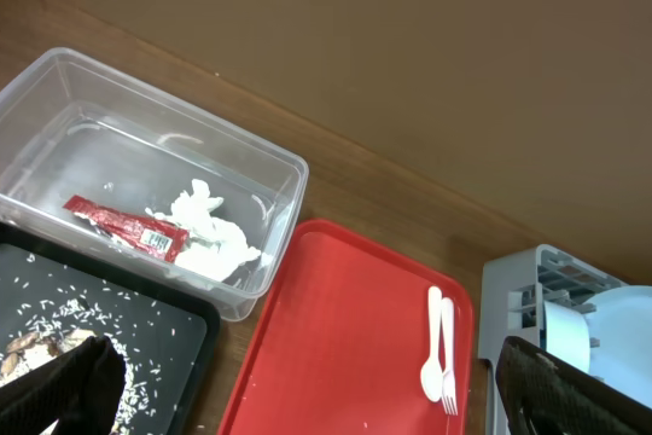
Can you see if the red wrapper is left of the fingertips?
Answer:
Yes.
Can you see if the black tray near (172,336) is left of the fingertips?
Answer:
Yes.
Forward gap along the tool axis between gripper tips and the red wrapper? [cm]
Answer:
31.8 centimetres.
